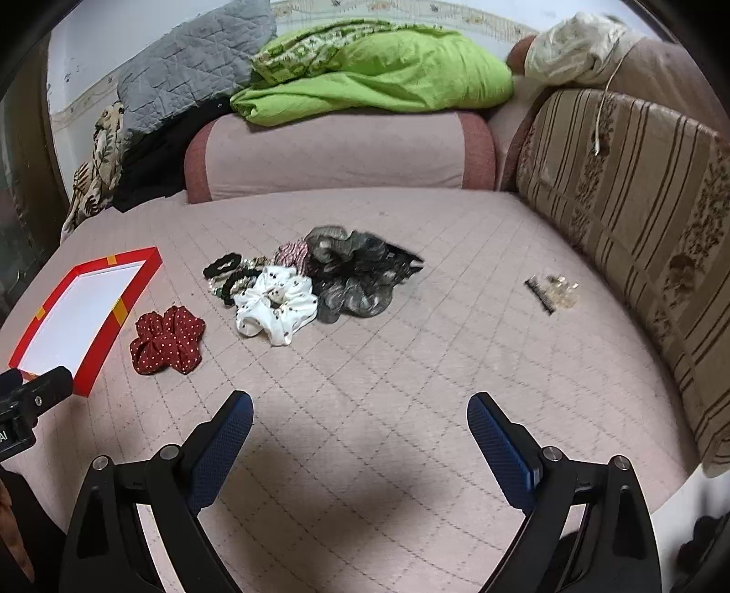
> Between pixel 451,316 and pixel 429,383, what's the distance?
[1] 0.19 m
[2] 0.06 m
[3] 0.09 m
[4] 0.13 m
3
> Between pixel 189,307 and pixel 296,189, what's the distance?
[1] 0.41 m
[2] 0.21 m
1
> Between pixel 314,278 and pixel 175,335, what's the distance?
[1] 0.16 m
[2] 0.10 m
1
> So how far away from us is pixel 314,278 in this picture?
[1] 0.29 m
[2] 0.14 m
1
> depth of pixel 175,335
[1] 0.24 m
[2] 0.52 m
1
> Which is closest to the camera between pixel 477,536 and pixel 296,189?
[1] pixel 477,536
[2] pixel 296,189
1
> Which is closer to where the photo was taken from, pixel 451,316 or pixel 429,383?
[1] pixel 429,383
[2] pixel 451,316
1
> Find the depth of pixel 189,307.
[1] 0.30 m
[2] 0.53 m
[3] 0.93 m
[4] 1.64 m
1
